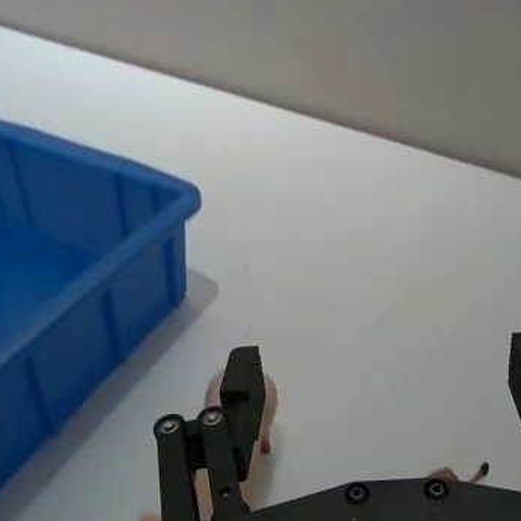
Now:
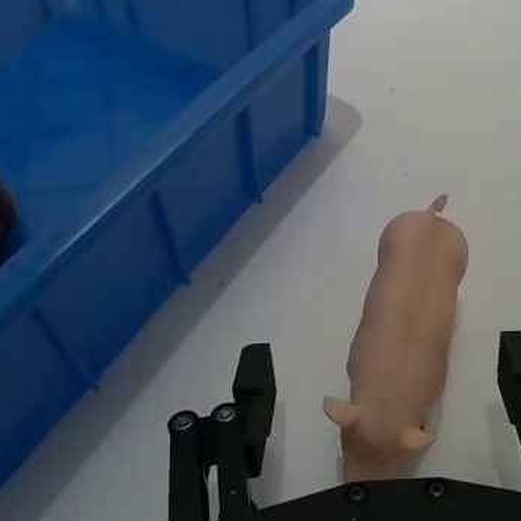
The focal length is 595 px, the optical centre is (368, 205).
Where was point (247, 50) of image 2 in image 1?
[122, 240]
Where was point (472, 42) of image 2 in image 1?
[315, 223]
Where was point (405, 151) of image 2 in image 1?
[252, 314]
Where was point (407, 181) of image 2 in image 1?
[251, 339]
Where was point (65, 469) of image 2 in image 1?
out of view
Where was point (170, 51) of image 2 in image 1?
[59, 242]
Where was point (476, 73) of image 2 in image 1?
[316, 247]
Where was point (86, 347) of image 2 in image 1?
out of view
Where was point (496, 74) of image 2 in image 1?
[332, 247]
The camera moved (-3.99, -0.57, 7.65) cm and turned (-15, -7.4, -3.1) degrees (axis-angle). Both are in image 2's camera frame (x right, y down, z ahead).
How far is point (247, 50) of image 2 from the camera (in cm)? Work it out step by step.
Same point in image 1: (122, 240)
Lens distortion: small
Corrected for the turn = (122, 240) rotated by (15, 7.4, 3.1) degrees = (207, 73)
Disparity in x = 207 - 247 = -40 px
Pixels from centre = 207 - 368 = -161 px
Depth = (focal length · move right - pixels from centre · move ahead) / disparity = (595 · (-3.99) - (-161) · 7.65) / (-40) = (-2374.05 - (-1231.65)) / (-40) = -1142.4 / (-40) = 28.6 cm
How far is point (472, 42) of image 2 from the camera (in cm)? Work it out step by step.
Same point in image 1: (315, 223)
Lens distortion: small
Corrected for the turn = (315, 223) rotated by (15, 7.4, 3.1) degrees = (395, 64)
Disparity in x = 395 - 472 = -77 px
Pixels from centre = 395 - 368 = 27 px
Depth = (focal length · move right - pixels from centre · move ahead) / disparity = (595 · (-3.99) - 27 · 7.65) / (-77) = (-2374.05 - 206.55) / (-77) = -2580.6 / (-77) = 33.5 cm
